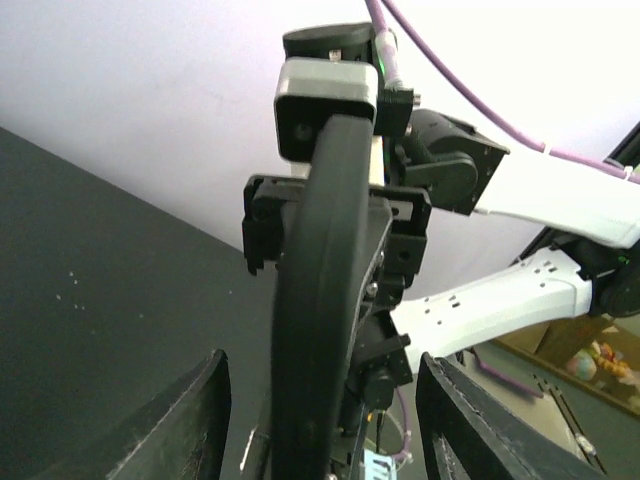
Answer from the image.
The camera sees the case at (320, 301) at a depth of six centimetres.
The photo places the point at (444, 147) at a depth of twenty-seven centimetres.
The camera's distance to the point at (189, 108) is greater than its distance to the point at (204, 306) by eleven centimetres.
The range from the camera to the point at (420, 24) is fifty-six centimetres.
